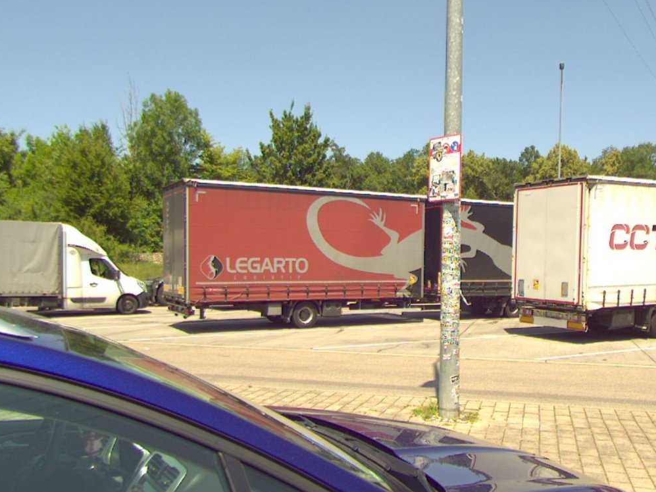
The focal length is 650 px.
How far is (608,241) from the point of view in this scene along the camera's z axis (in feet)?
52.4

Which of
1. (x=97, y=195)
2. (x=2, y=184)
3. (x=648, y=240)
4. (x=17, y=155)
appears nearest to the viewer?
(x=648, y=240)

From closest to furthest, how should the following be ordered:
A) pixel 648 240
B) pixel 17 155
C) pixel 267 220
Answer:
pixel 648 240 < pixel 267 220 < pixel 17 155

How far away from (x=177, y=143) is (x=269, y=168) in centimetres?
609

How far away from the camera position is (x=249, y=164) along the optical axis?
47.4m

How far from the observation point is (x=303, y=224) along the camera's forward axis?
1922 centimetres

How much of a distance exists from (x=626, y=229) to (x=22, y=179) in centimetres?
4061

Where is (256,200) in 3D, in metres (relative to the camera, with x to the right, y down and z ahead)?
(-1.98, -1.20, 18.47)

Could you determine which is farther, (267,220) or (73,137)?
(73,137)

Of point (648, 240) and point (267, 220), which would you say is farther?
point (267, 220)

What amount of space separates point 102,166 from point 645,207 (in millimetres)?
30825

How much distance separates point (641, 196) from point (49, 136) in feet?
131

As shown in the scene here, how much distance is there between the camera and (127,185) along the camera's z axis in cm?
4614

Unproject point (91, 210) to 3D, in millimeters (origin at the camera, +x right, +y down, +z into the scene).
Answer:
(-13600, -1928, 38515)

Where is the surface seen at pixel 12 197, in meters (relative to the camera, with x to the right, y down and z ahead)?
(-19.21, -2.78, 41.08)

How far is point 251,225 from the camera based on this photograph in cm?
1844

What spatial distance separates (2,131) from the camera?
45.9 meters

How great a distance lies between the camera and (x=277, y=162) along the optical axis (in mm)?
45209

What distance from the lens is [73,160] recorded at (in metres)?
38.5

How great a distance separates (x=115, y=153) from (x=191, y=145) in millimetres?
6587

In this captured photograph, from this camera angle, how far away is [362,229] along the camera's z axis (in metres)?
20.1

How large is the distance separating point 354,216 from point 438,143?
1342cm
